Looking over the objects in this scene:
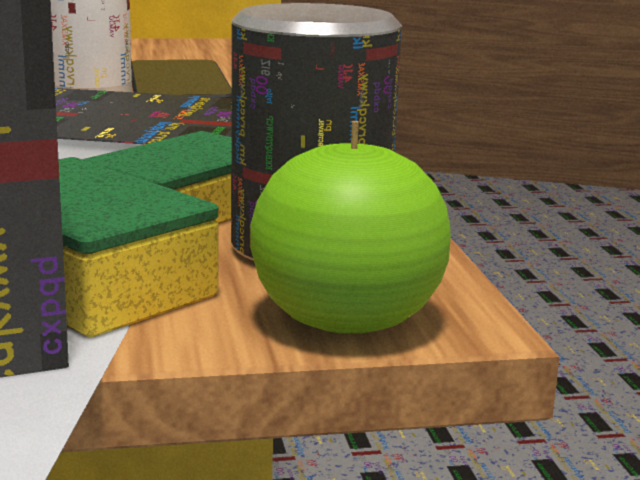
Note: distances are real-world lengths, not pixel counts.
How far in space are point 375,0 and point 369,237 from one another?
10.959 ft

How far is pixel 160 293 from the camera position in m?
0.43

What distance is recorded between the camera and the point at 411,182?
0.40 metres

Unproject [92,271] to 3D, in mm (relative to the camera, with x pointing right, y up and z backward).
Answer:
(-84, -12, -399)

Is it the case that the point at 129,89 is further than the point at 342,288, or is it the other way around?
the point at 129,89

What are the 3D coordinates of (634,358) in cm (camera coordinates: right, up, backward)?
(68.2, -25.7, -236.0)

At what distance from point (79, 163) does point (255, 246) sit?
126 millimetres

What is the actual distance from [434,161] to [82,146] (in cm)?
318.8

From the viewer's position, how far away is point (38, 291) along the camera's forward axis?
0.37 meters

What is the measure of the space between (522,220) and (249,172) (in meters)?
2.87

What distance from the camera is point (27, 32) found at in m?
0.34

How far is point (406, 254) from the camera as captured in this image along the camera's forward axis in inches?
15.21

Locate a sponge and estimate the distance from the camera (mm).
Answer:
[132, 247], 411 mm

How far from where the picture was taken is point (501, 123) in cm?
365.8

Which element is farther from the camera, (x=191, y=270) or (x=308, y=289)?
(x=191, y=270)

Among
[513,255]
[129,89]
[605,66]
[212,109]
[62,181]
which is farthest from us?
[605,66]

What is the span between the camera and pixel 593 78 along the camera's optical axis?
139.61 inches

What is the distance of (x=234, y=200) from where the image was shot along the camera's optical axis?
1.603 ft
